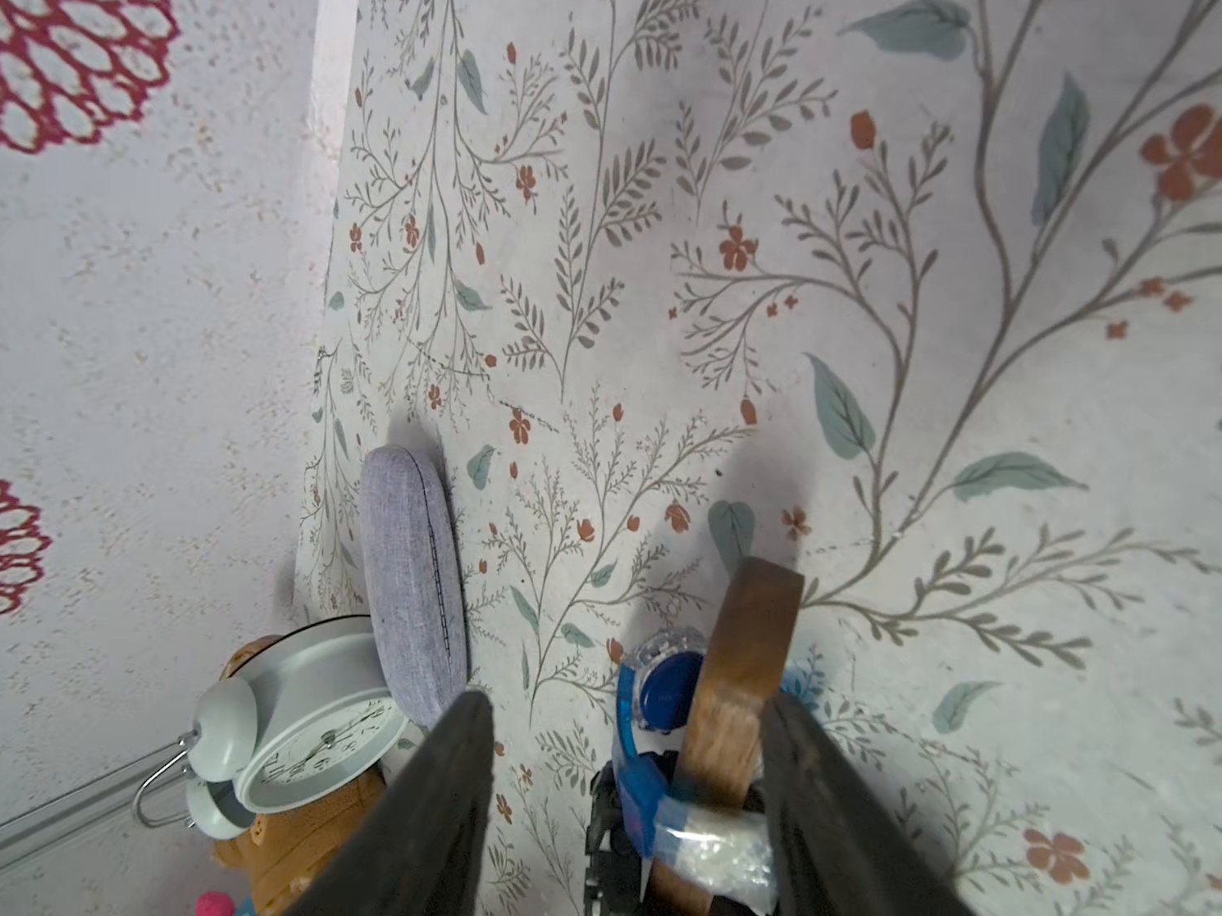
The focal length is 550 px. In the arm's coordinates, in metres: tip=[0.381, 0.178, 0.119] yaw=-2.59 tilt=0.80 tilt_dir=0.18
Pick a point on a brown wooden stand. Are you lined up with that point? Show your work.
Brown wooden stand: at (750, 640)
Where the gripper would land if it went straight down: (866, 540)
Gap right in the picture: about -0.008 m
Gap up in the picture: about -0.011 m
Picture right, in the arm's axes = (cos(yaw), sin(yaw)) = (cos(-2.59), sin(-2.59)) = (-0.852, -0.524)
Picture up, in the arm's axes = (-sin(yaw), cos(yaw)) = (0.524, -0.852)
Move = gap right * picture right + gap up * picture up = -0.008 * (-0.852, -0.524) + (-0.011) * (0.524, -0.852) = (0.001, 0.014) m
Goal = tip + move = (0.381, 0.178) + (0.001, 0.014) = (0.382, 0.192) m
Length of the move = sqrt(0.001^2 + 0.014^2) = 0.014 m
Lined up (within 0.02 m)? 0.014 < 0.02, so yes
